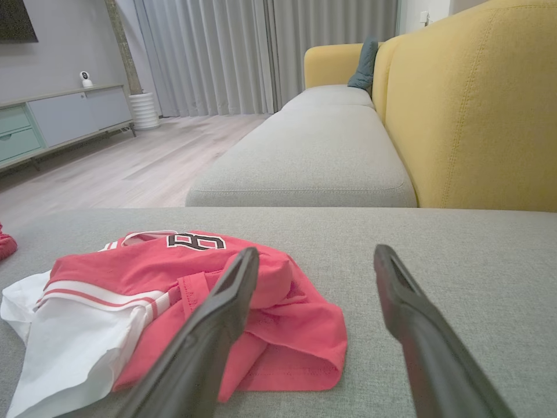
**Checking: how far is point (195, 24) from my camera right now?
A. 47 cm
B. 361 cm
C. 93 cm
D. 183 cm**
B. 361 cm

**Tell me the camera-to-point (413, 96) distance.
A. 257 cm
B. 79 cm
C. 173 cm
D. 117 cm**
B. 79 cm

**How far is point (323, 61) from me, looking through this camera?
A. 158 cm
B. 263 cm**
B. 263 cm

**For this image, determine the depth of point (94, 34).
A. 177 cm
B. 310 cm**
B. 310 cm

